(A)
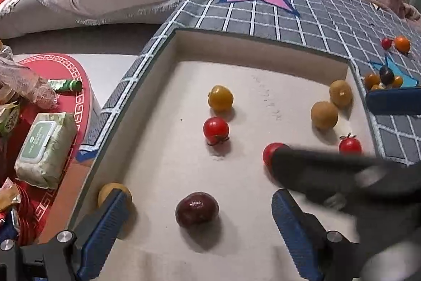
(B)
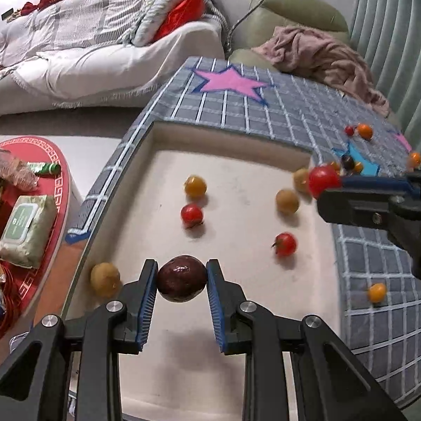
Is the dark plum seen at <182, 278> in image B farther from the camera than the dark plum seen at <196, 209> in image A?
No.

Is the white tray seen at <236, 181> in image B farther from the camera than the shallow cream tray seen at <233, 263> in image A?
Yes.

